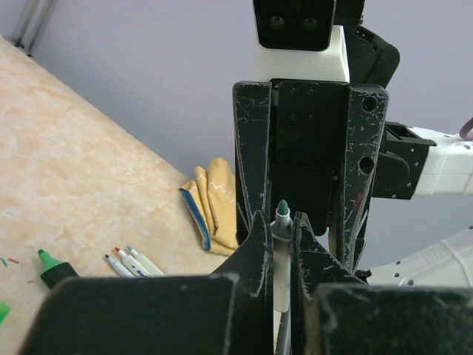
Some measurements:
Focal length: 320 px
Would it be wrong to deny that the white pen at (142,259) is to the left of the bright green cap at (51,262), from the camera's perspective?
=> no
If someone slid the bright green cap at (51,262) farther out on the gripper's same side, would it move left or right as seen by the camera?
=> left
